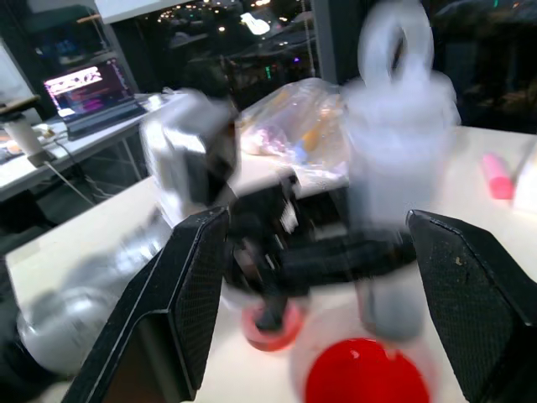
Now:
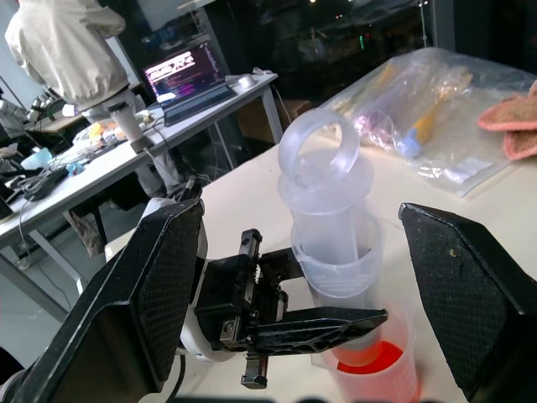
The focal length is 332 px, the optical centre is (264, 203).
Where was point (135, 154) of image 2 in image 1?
[34, 168]
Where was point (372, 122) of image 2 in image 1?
[270, 134]
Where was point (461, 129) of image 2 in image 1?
[337, 141]
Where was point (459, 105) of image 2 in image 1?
[335, 123]
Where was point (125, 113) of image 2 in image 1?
[21, 125]
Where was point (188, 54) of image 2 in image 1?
[94, 69]
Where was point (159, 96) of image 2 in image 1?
[60, 109]
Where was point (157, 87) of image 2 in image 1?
[59, 101]
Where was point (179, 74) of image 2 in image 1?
[84, 88]
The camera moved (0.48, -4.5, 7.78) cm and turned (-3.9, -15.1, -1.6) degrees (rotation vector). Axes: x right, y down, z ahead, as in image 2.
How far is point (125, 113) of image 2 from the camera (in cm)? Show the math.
Match in image 1: (21, 125)
Lens distortion: too large to triangulate
Depth by eye ≈ 138.2 cm
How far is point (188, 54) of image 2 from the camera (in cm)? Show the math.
Match in image 1: (94, 69)
Lens distortion: small
Without the rotation = (94, 69) rotated by (3.9, 15.1, 1.6) degrees = (194, 52)
Disparity in x = 194 - 188 = 6 px, too small to triangulate
Depth by eye ≈ 157.8 cm
